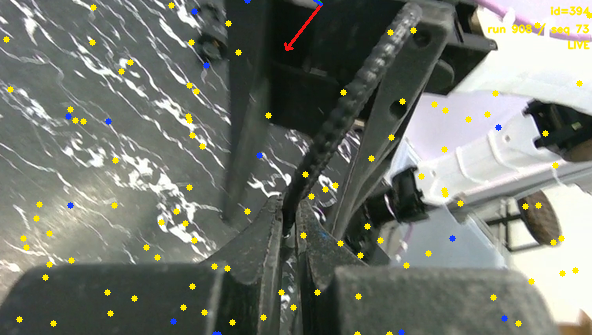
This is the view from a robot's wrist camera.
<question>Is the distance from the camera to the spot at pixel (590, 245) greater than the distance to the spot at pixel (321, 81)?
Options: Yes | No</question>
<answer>Yes</answer>
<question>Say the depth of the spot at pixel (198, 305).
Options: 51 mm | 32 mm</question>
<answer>32 mm</answer>
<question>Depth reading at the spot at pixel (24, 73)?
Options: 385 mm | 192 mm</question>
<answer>385 mm</answer>
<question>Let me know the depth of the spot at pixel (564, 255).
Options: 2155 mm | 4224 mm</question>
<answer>2155 mm</answer>
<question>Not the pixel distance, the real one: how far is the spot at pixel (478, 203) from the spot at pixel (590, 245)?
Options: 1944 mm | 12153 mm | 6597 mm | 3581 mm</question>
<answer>1944 mm</answer>
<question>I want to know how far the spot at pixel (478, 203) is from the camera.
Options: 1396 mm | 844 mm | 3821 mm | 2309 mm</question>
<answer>844 mm</answer>
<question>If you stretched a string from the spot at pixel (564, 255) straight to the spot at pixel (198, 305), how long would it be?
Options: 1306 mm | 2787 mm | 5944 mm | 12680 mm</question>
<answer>2787 mm</answer>
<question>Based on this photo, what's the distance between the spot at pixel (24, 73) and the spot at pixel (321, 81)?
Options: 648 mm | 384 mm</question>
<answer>384 mm</answer>
